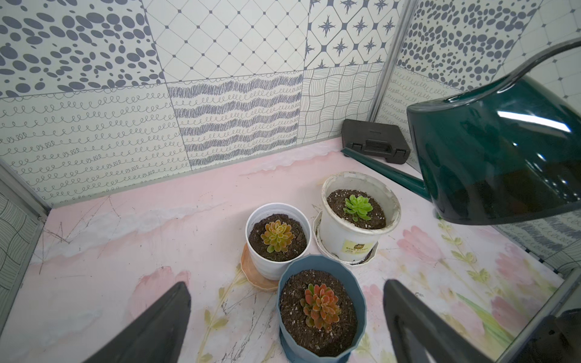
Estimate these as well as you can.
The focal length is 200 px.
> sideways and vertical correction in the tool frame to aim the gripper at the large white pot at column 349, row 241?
right by 132 mm; down by 216 mm
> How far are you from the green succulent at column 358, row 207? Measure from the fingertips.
about 385 mm
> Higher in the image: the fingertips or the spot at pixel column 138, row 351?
the fingertips
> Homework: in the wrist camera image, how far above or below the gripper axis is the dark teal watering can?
up by 22 mm
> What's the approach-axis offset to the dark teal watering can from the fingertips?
about 151 mm
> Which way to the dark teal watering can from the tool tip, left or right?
right
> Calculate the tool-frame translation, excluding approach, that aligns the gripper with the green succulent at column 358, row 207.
right by 157 mm; down by 170 mm
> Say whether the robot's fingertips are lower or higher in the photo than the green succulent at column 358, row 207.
lower
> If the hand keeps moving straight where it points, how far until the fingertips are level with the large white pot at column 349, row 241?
about 259 mm
